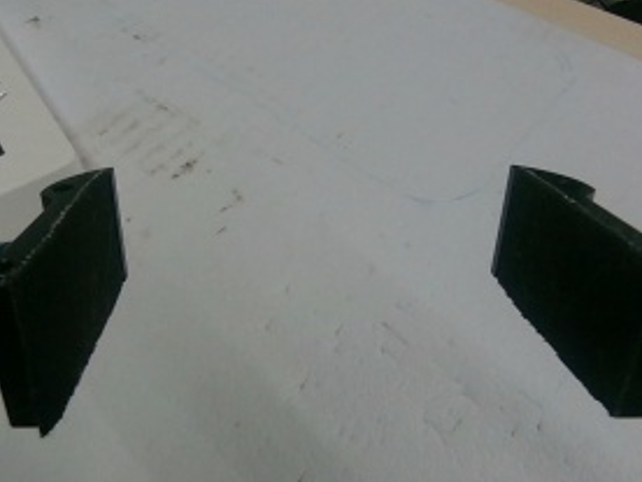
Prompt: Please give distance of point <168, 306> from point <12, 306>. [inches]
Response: About 5.6 in.

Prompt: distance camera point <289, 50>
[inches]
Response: Around 12.4 in.

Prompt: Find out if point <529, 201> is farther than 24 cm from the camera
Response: No

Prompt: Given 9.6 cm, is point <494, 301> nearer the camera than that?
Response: No

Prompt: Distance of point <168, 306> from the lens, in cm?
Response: I'd say 20.5 cm.

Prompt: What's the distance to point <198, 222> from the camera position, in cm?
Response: It's about 23.1 cm away.

